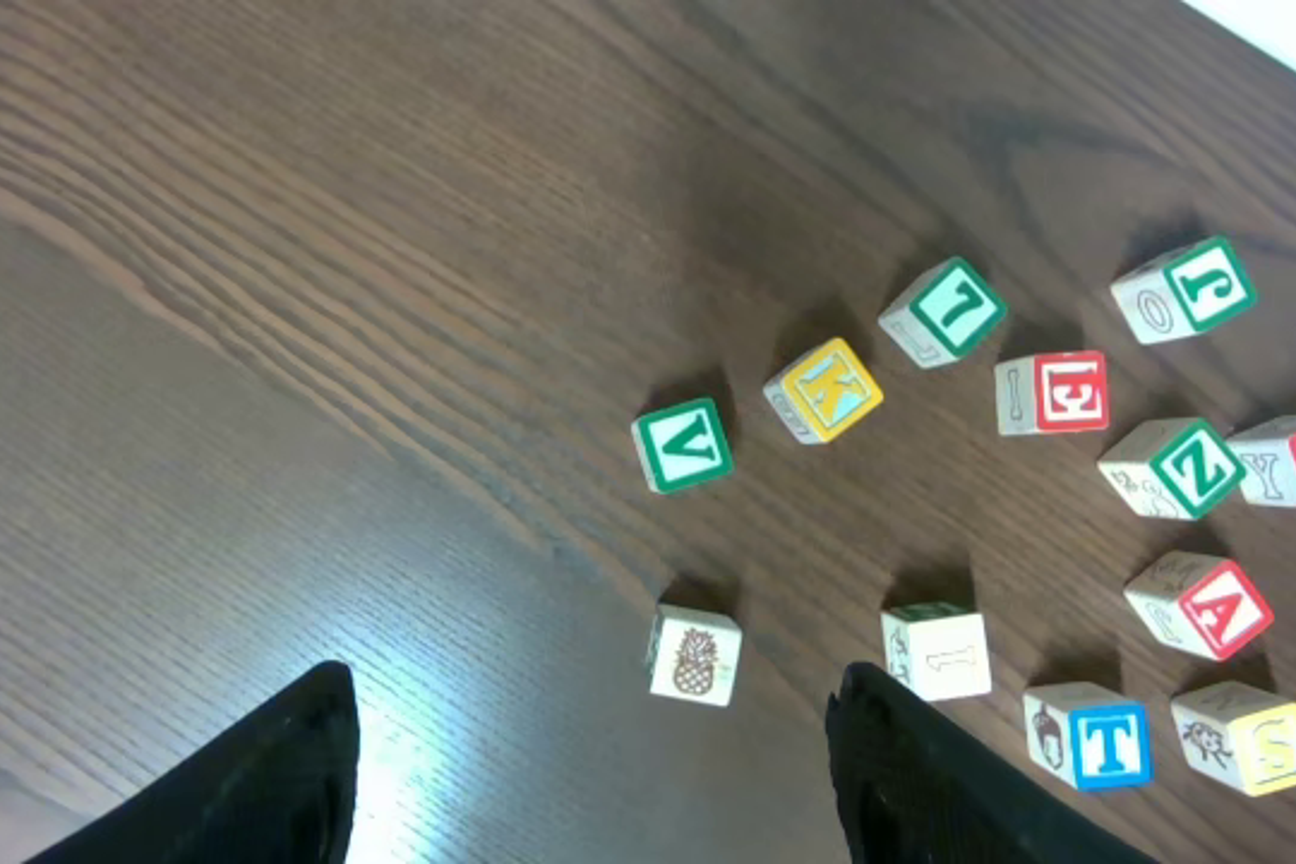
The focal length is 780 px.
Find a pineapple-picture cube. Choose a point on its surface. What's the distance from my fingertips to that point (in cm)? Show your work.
Where the fingertips would meet: at (580, 709), depth ≈ 9.5 cm
Pineapple-picture cube: at (697, 637), depth ≈ 29.2 cm
Forward = object depth − fingertip depth = 29.2 − 9.5 = 19.7 cm
Right of the fingertips ≈ 4.2 cm
Down from the fingertips ≈ 4.3 cm
Straight-line distance = √(forward² + right² + down²) = √(19.7² + 4.2² + 4.3²) = 20.6 cm
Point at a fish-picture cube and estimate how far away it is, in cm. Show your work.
Position in the image: (1189, 289)
Opposite edges: (1164, 254), (1203, 331)
Size in pixels = √((1203 − 1164)² + (331 − 254)²) = 86 px
True size ≈ 3.4 cm
Depth = focal length × true size / size in pixels = 780 × 3.4 / 86 = 30.8 cm
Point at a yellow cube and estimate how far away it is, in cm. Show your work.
Position in the image: (826, 394)
Opposite edges: (786, 421), (861, 365)
Size in pixels = √((861 − 786)² + (421 − 365)²) = 94 px
True size ≈ 3.5 cm
Depth = focal length × true size / size in pixels = 780 × 3.5 / 94 = 29.0 cm
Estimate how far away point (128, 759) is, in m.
0.32
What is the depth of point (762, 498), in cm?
32.6
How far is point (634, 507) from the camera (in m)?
0.32
